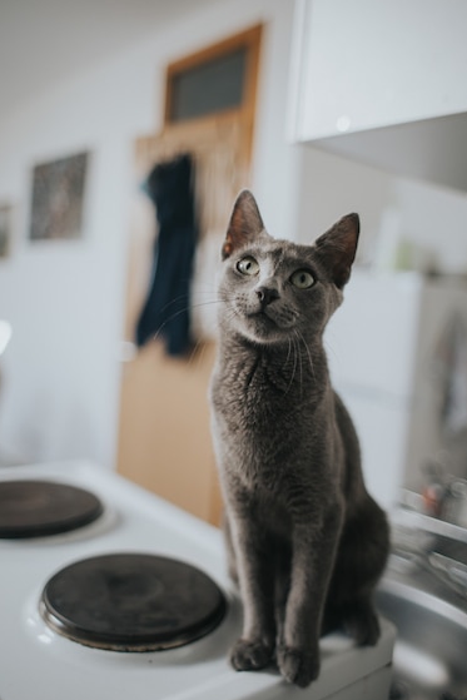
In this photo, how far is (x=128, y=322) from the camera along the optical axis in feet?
8.55

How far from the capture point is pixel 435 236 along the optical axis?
7.52 ft

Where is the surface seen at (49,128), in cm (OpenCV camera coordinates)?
(-139, -167, 395)

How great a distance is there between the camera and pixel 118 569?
26.7 inches

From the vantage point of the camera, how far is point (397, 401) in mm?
1867

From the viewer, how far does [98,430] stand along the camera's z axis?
329 centimetres

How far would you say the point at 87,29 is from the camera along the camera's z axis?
2868 millimetres

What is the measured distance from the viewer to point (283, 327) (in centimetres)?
51

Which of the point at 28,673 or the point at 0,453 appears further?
the point at 0,453

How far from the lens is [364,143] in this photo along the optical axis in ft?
2.11

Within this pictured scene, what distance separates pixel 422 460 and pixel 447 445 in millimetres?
194

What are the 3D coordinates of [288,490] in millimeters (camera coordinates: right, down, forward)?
(59, 151, 567)

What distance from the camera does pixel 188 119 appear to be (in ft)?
8.75

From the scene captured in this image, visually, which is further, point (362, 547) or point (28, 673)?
point (362, 547)

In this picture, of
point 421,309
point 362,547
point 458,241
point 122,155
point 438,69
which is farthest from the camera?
point 122,155

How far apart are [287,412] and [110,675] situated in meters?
0.31

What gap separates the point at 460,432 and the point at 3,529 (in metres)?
1.77

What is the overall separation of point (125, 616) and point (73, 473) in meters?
0.54

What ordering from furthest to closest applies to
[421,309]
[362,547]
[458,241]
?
[458,241] → [421,309] → [362,547]

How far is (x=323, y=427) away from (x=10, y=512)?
0.53m

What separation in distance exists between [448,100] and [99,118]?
3.38 metres

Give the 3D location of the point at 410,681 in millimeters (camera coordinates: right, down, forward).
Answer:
(254, 478, 761)
